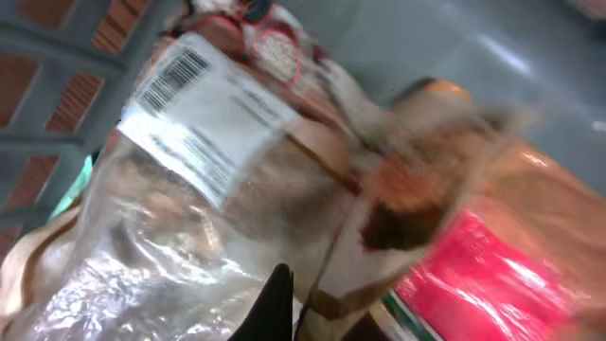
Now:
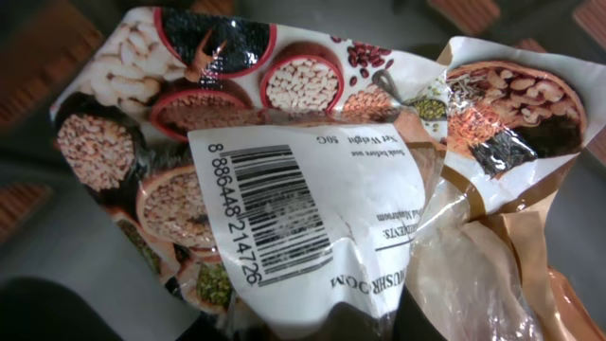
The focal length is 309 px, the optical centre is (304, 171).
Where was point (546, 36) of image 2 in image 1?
out of view
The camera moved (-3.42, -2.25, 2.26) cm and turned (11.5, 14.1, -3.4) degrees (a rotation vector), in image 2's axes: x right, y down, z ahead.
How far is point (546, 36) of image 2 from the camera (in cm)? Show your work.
In image 1: out of view, so can't triangulate
Depth by eye ~ 16.0 cm
